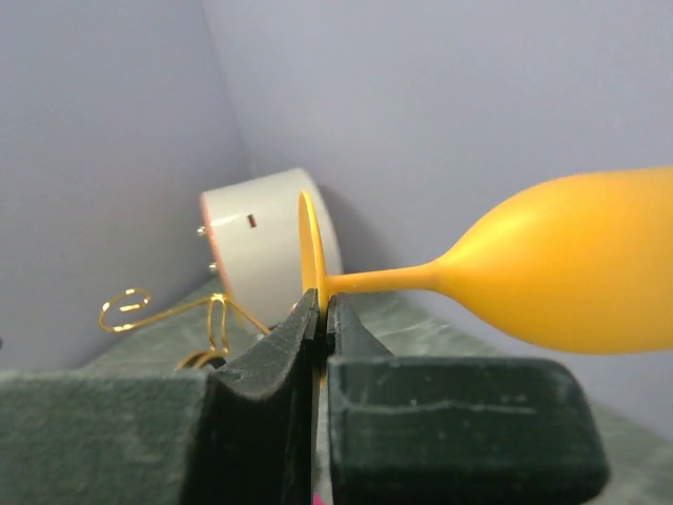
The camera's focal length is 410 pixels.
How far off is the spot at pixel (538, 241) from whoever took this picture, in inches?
6.1 in

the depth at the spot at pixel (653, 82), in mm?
334 mm

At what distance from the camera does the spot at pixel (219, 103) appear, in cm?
76.7 cm

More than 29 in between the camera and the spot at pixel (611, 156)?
no

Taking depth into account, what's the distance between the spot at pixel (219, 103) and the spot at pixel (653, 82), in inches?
26.2 in

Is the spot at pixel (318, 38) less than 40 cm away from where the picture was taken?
no

